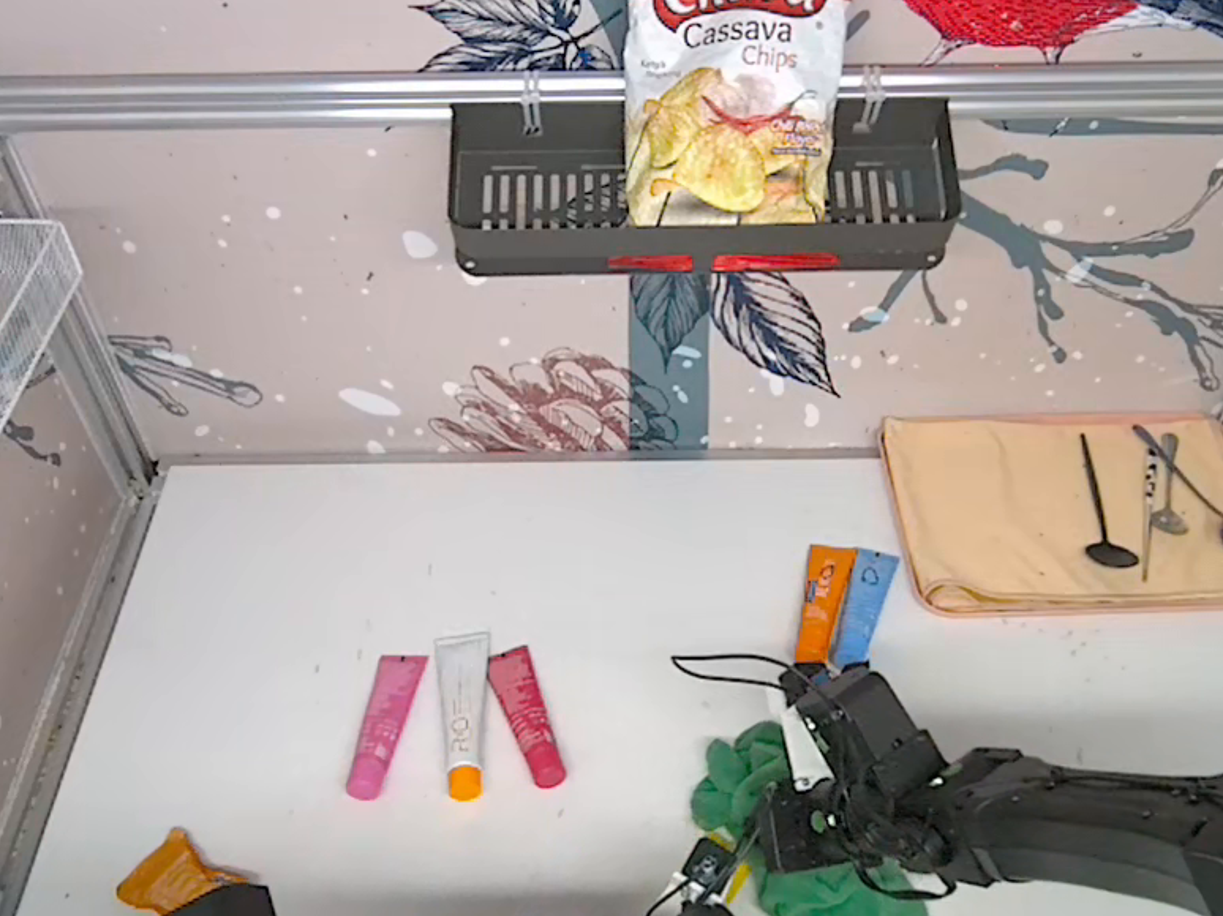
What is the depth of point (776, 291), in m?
1.158
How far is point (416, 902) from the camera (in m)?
0.939
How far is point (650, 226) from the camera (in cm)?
90.2
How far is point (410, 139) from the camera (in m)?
1.011
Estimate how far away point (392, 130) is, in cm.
101.4
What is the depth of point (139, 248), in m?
1.091
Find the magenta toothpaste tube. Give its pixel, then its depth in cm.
(400, 676), 105.5 cm
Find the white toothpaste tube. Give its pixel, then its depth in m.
(462, 659), 1.057 m
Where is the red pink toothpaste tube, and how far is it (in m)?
(512, 671), 1.051 m
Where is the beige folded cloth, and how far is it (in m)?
(994, 512), 1.183 m
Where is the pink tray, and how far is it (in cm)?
(1113, 512), 118.1 cm
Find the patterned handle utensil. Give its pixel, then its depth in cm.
(1154, 455), 122.9 cm
